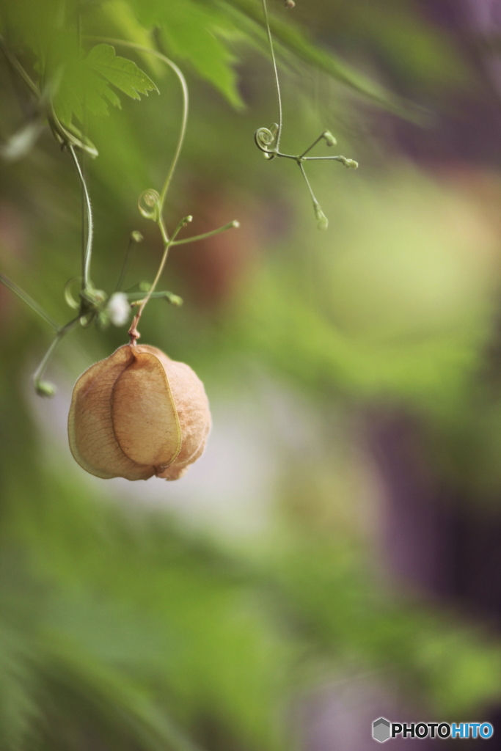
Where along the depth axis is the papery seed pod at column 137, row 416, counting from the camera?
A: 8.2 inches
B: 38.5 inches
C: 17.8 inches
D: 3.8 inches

A

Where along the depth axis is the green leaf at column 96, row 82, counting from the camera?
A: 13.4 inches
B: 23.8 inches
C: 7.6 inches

C

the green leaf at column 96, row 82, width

0.7 inches.

